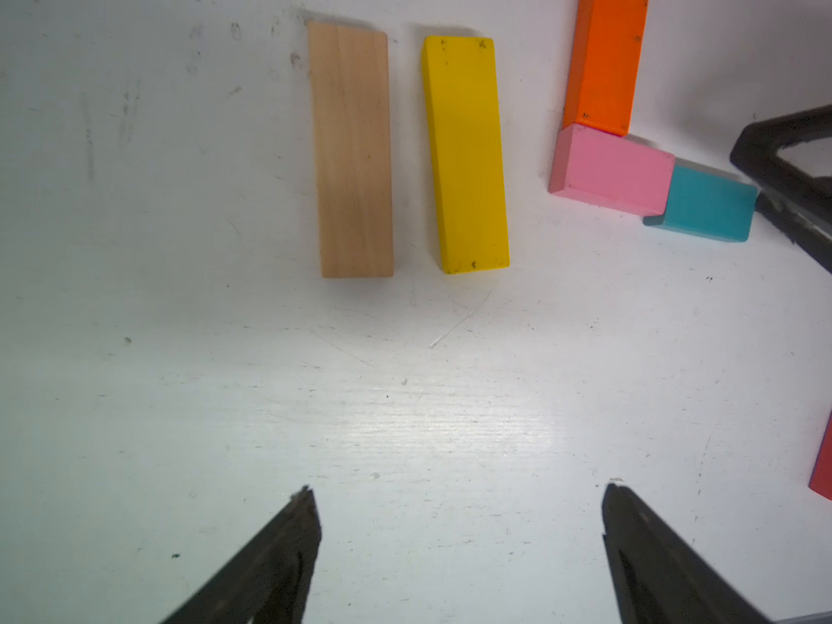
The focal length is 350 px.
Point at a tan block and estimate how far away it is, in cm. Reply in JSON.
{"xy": [352, 152], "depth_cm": 13.9}
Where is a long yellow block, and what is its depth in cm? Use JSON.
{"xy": [465, 153], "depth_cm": 14.9}
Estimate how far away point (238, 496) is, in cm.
15.5
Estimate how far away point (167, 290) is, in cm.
13.7
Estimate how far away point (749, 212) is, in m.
0.18
